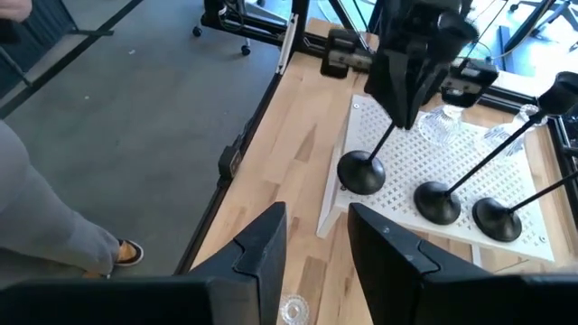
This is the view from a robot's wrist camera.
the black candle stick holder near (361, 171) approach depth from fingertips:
280 millimeters
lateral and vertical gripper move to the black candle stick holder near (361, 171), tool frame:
right 82 millimeters and down 97 millimeters
